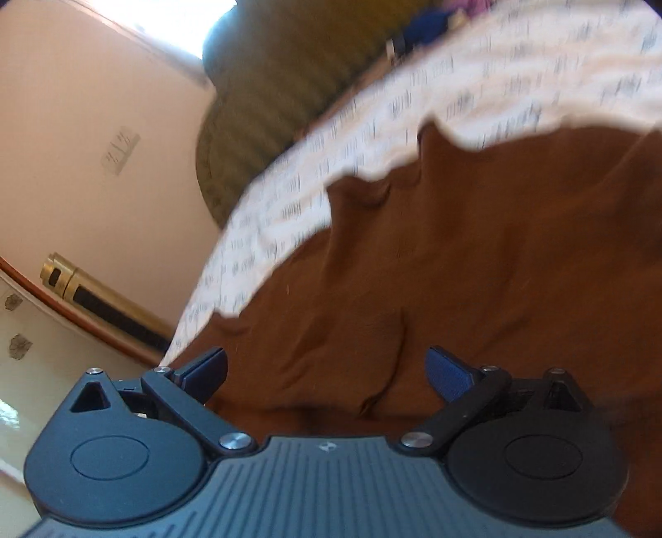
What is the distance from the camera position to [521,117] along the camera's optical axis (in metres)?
0.18

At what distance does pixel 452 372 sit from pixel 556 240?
9.2 cm

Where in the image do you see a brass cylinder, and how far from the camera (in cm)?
[99,294], 85.6 cm

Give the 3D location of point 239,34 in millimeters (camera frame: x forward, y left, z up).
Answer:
(778, 308, 833)

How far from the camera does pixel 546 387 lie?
7.0 centimetres

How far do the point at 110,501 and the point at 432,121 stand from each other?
277 mm

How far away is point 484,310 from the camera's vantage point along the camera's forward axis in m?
0.14

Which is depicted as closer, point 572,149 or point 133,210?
point 572,149

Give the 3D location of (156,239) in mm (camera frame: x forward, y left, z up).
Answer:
(1014, 641, 144)

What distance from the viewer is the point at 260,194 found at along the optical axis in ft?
1.96

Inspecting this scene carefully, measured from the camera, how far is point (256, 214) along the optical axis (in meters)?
0.55

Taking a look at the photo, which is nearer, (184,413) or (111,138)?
(184,413)

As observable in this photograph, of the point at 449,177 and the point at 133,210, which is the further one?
the point at 133,210

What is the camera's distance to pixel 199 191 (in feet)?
3.29

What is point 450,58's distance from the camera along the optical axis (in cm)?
30.5

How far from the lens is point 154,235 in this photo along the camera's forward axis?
1.00 meters

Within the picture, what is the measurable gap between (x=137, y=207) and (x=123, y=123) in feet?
1.07

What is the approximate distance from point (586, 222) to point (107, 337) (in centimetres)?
154.0
